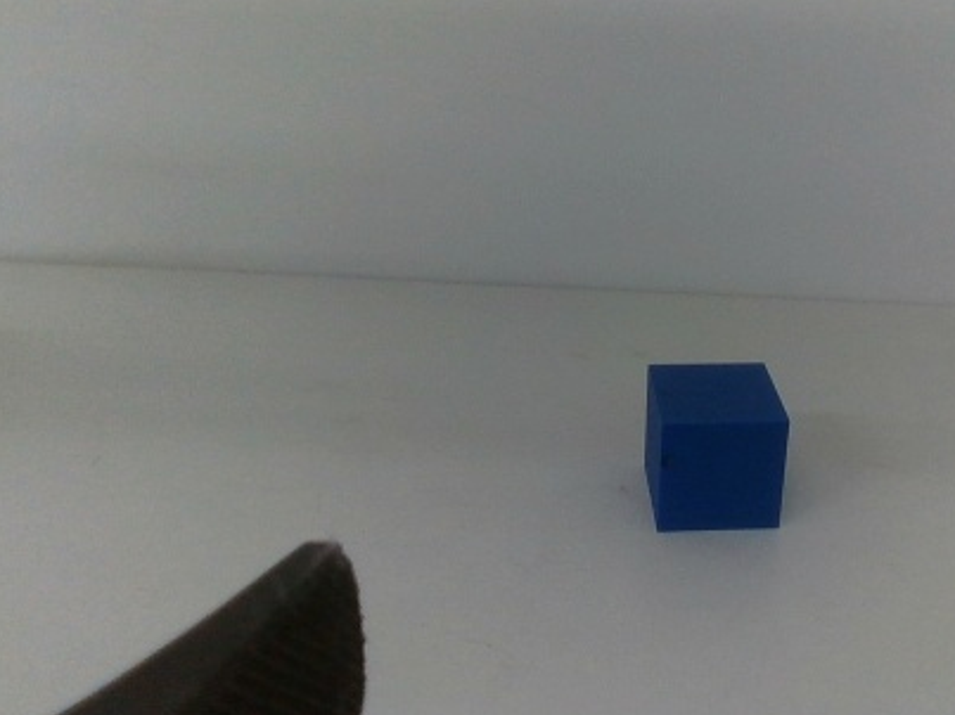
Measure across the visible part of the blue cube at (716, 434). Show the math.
Actual size ≈ 6.8 cm
Edges: (716, 363), (716, 529)
Size in the image = 529 - 363 = 166 px
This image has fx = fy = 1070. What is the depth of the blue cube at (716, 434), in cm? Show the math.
Depth = focal length · actual size / size in the image = 1070 · 6.8 / 166 = 43.8 cm
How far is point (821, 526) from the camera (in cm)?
43.8
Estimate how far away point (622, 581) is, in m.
0.402
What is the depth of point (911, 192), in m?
0.630
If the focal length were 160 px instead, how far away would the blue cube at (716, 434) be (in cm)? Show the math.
Depth = focal length · actual size / size in the image = 160 · 6.8 / 166 = 6.6 cm
